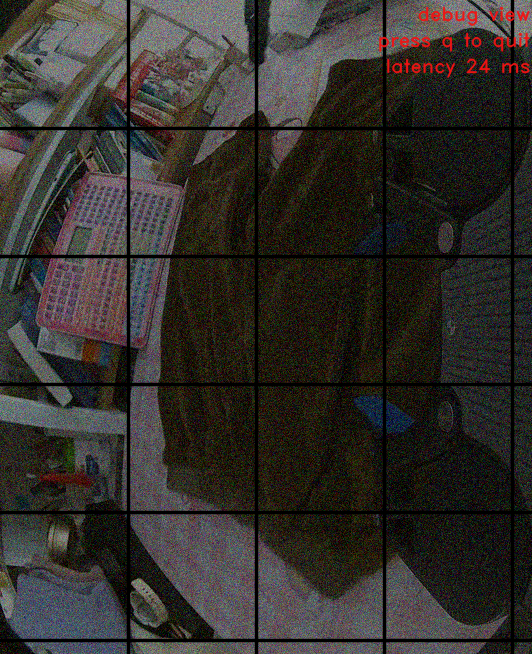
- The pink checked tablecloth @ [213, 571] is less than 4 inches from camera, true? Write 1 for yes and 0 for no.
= 0
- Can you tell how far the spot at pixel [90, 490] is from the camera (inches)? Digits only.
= 20.7
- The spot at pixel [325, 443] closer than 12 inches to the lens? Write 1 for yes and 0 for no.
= 1
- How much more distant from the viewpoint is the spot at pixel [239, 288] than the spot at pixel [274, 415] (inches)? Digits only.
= 2.2
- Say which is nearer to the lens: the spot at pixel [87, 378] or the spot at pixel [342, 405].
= spot at pixel [342, 405]
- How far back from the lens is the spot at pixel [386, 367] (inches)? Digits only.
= 6.8
